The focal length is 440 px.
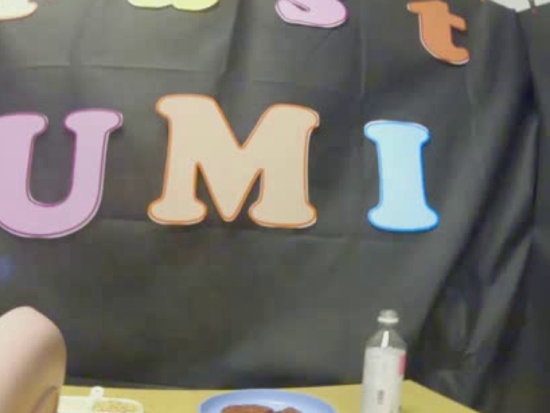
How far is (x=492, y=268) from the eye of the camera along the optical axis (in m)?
1.055

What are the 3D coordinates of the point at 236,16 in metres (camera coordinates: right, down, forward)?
(-0.095, -0.543, 0.990)

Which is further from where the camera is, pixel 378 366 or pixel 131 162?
pixel 131 162

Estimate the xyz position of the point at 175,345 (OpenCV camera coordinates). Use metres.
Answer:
(-0.211, 0.325, 0.859)

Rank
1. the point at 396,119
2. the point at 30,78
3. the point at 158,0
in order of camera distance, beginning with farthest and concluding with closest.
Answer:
the point at 396,119 → the point at 158,0 → the point at 30,78

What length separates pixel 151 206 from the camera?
0.879 meters

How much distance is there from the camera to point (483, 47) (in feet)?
3.852

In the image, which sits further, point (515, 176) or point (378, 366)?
point (515, 176)

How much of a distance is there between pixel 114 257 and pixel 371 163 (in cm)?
63.4

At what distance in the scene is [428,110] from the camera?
3.646 feet

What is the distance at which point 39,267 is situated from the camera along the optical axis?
0.801m

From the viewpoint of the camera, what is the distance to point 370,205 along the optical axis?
102.5cm

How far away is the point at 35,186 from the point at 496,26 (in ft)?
4.679

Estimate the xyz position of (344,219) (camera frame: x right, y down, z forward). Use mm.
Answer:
(160, 32, 1002)

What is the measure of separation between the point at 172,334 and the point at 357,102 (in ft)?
2.478

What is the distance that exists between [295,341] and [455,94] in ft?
2.884

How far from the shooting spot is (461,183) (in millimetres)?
1070

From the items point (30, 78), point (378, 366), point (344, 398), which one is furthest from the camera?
point (30, 78)

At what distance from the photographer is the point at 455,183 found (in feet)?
3.538

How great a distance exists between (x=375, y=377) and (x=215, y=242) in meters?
0.463

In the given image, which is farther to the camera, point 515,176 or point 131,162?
point 515,176

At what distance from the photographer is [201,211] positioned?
90.4 centimetres

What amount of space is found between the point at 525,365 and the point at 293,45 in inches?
44.40
